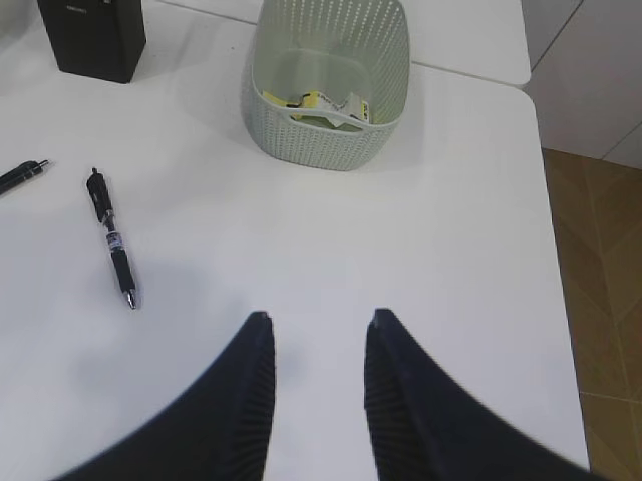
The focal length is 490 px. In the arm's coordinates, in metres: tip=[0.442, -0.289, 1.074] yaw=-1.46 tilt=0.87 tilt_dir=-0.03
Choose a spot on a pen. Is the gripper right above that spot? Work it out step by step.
Pen: at (96, 185)
Where the gripper would land: (246, 411)
Offset right in the image ≈ -0.145 m
Offset up in the image ≈ 0.195 m
Image right, in the arm's axes = (cos(yaw), sin(yaw)) = (cos(-1.46), sin(-1.46)) = (0.111, -0.994)
Image up, in the arm's axes = (-sin(yaw), cos(yaw)) = (0.994, 0.111)
Move = offset right × image right + offset up × image up = -0.145 × (0.111, -0.994) + 0.195 × (0.994, 0.111) = (0.178, 0.166) m
New position = tip + move = (0.442, -0.289) + (0.178, 0.166) = (0.620, -0.123) m
Distance to move = √(0.178² + 0.166²) = 0.243 m
Lined up (within 0.02 m)? 0.243 ≥ 0.02, so no
